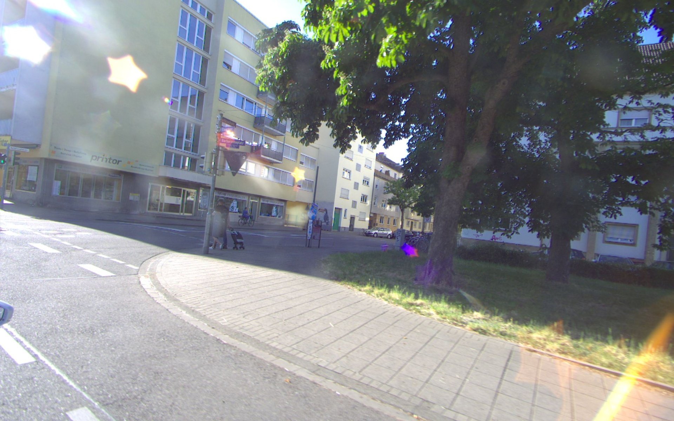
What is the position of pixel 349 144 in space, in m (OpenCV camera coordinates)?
(0.38, -2.53, 12.11)

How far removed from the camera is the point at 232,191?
118 ft

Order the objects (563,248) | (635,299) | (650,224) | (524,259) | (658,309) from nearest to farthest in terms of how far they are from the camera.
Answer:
(658,309)
(635,299)
(563,248)
(524,259)
(650,224)

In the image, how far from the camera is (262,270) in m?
8.03

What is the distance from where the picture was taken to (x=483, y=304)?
22.0 ft

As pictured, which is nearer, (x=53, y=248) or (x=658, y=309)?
(x=53, y=248)

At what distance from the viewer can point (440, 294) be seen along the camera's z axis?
7.10 metres

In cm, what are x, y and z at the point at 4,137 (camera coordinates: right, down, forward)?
(-2019, -480, 2094)

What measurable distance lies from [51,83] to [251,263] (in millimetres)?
22238

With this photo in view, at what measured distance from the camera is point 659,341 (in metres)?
5.50

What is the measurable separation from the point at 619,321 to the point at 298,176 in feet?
136

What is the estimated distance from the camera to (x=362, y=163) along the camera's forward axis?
179 ft

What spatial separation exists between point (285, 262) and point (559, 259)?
9.73m

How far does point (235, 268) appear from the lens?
8.05 meters

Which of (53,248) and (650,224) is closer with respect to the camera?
(53,248)

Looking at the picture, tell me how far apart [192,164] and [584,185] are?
100 ft

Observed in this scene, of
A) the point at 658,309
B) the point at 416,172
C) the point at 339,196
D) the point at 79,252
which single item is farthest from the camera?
the point at 339,196

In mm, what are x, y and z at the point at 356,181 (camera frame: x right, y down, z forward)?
(2687, -5691, 53135)

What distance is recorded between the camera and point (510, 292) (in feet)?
30.3

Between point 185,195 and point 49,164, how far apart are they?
10.5 m

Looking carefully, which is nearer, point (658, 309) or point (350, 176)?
point (658, 309)

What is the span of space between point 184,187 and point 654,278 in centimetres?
3273

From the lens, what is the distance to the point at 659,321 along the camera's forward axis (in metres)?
7.59
